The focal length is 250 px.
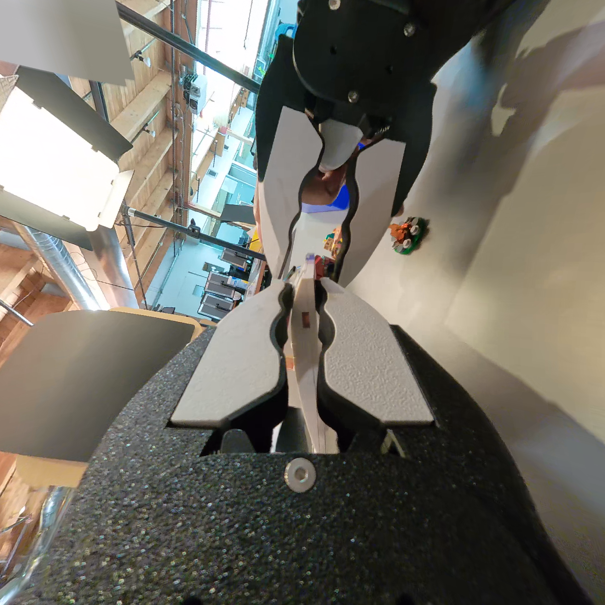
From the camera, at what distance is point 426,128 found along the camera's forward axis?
14.2 centimetres

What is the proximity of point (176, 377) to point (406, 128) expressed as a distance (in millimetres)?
166

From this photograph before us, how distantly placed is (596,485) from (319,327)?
105 mm

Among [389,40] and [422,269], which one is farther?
[422,269]

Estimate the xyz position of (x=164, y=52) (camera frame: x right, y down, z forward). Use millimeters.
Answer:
(-2686, -4855, 4923)

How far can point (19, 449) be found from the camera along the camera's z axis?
0.452 m

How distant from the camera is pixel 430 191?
0.210 m

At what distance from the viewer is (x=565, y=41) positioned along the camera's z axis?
0.140 meters

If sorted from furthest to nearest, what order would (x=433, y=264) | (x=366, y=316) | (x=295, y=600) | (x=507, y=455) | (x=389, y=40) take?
(x=433, y=264), (x=389, y=40), (x=366, y=316), (x=507, y=455), (x=295, y=600)

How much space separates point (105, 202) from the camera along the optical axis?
28.02 inches

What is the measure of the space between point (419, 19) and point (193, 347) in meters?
0.189

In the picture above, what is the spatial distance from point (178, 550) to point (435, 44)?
249 mm

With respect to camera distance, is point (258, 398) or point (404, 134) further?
point (404, 134)

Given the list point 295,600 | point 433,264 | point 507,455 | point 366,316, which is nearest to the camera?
point 295,600

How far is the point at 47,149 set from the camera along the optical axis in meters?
0.579

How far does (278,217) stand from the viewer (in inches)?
5.73

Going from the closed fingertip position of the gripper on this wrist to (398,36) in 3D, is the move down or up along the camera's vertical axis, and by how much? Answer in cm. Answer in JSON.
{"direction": "up", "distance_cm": 12.5}

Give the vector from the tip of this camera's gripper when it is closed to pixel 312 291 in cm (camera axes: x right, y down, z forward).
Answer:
(0.5, 0.5, -3.0)

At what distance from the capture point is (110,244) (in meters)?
3.442

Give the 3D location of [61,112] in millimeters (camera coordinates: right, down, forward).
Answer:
(-554, -435, 582)

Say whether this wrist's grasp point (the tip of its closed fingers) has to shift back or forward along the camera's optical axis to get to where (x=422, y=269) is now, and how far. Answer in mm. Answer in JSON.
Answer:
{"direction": "forward", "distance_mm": 47}

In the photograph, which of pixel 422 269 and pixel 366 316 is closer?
pixel 366 316

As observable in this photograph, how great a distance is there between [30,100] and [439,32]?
810 millimetres

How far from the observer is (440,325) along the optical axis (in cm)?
16.1

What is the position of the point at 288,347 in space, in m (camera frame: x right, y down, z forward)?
(-0.016, 0.049, 0.279)

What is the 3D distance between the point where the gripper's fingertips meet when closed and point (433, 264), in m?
0.103

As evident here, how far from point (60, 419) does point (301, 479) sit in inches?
25.58
